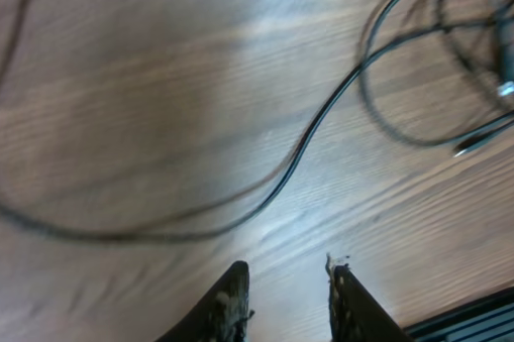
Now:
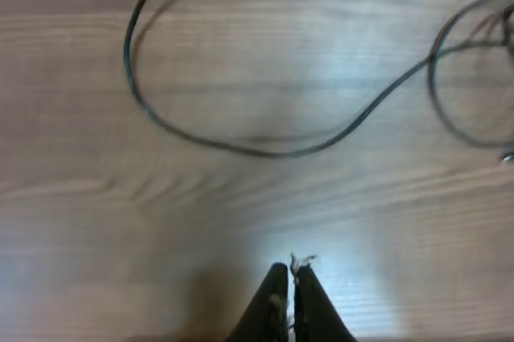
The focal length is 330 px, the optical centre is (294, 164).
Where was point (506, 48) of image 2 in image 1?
[442, 32]
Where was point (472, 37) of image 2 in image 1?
[402, 30]
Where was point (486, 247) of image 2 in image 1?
[451, 233]
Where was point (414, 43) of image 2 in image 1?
[334, 56]
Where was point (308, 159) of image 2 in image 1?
[250, 216]
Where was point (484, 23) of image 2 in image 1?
[414, 9]
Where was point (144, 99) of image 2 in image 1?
[28, 215]
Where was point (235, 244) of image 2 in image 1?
hidden
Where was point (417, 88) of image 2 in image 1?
[350, 106]
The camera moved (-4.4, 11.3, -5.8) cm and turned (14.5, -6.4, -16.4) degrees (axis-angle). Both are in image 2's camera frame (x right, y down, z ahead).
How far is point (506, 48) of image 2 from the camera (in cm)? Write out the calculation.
Same point in image 1: (442, 32)
Lens distortion: small
Without the rotation = (442, 32) rotated by (-14.5, 6.4, 16.4) degrees = (500, 167)
Parallax in y = 167 − 48 = 119 px
Pixels from centre = 167 − 164 = 3 px
Depth = (focal length × move down − pixels from centre × move ahead) ÷ parallax = (330 × 11.3 − 3 × (-5.8)) ÷ 119 = (3729 − (-17.4)) ÷ 119 = 3746.4 ÷ 119 = 31.5 cm
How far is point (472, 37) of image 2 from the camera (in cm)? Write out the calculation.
Same point in image 1: (402, 30)
Lens distortion: small
Without the rotation = (402, 30) rotated by (-14.5, 6.4, 16.4) degrees = (459, 155)
Parallax in y = 155 − 37 = 118 px
Pixels from centre = 155 − 164 = -9 px
Depth = (focal length × move down − pixels from centre × move ahead) ÷ parallax = (330 × 11.3 − (-9) × (-5.8)) ÷ 118 = (3729 − 52.2) ÷ 118 = 3676.8 ÷ 118 = 31.2 cm
